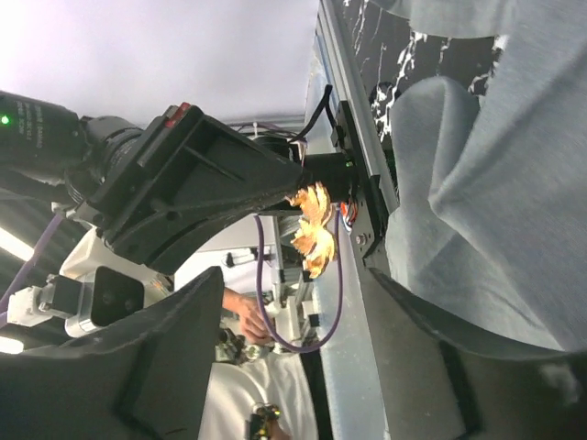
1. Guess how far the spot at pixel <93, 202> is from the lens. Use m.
approximately 0.208 m
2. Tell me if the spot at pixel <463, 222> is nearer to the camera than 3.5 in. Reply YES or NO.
NO
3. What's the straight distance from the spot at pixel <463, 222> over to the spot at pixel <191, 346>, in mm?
approximately 121 mm
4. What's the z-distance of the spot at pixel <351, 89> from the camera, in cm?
approximately 45.0 cm
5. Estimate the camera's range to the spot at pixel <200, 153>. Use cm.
approximately 22.3 cm
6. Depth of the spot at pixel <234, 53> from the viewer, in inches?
approximately 24.9 in
